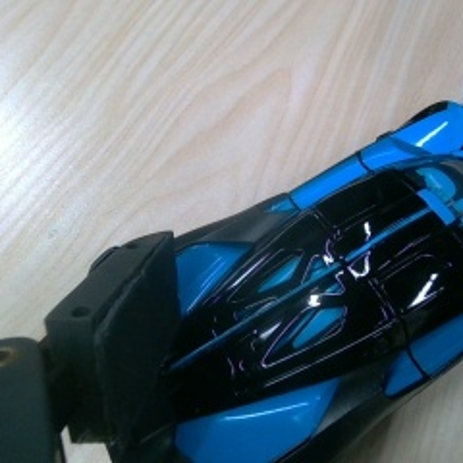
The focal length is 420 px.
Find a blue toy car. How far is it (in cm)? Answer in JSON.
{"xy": [328, 278], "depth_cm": 10.0}
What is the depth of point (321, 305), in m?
0.098
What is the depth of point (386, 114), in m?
0.169
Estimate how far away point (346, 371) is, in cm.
9.6
